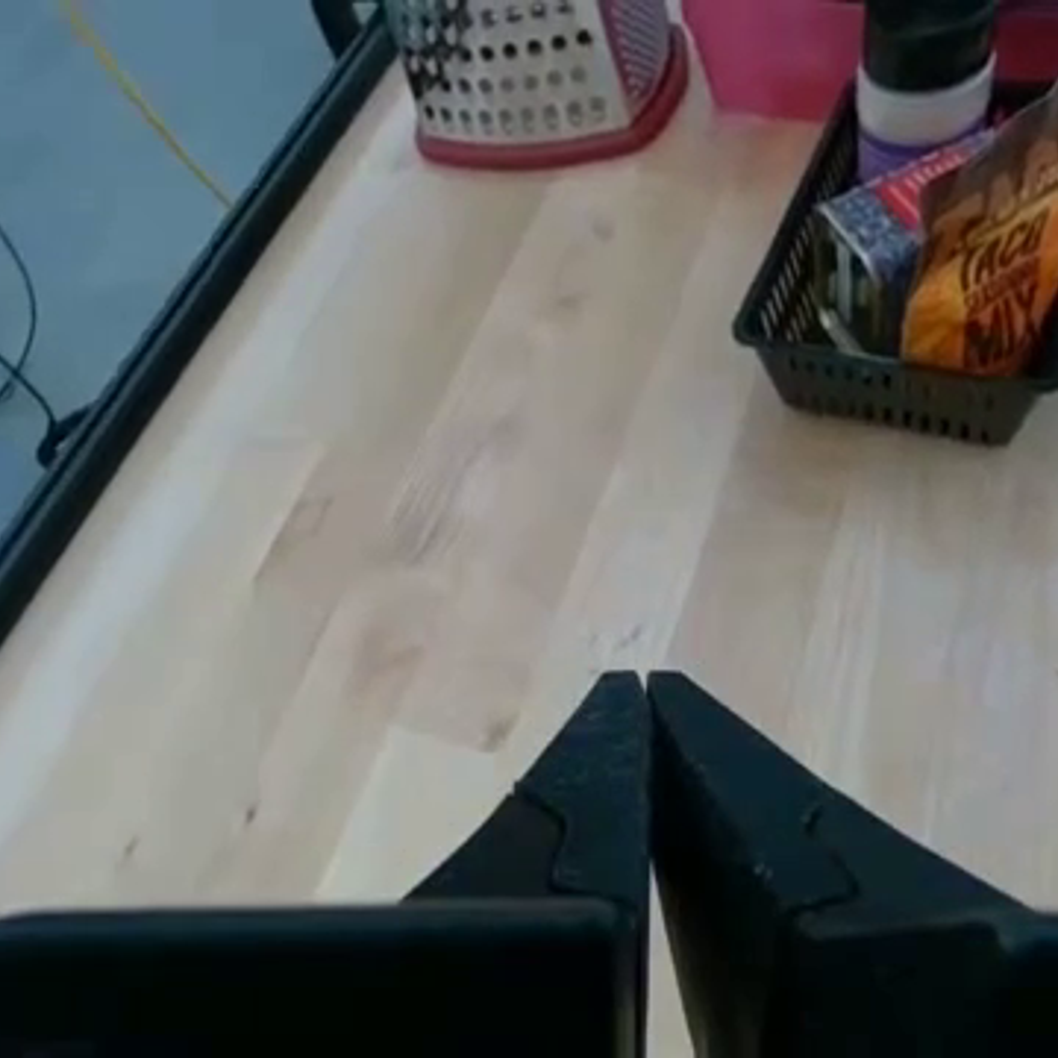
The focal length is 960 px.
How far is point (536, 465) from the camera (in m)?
0.407
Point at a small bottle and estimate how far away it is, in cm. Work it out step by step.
Position in the image: (930, 60)
Opposite edges: (859, 91), (988, 91)
Apparent size = 988 - 859 = 129 px
True size ≈ 4.4 cm
Distance = focal length · true size / apparent size = 960 · 4.4 / 129 = 32.7 cm
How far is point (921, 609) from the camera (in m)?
0.327
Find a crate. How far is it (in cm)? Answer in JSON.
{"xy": [936, 401], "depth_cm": 33.2}
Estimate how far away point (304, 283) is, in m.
0.517
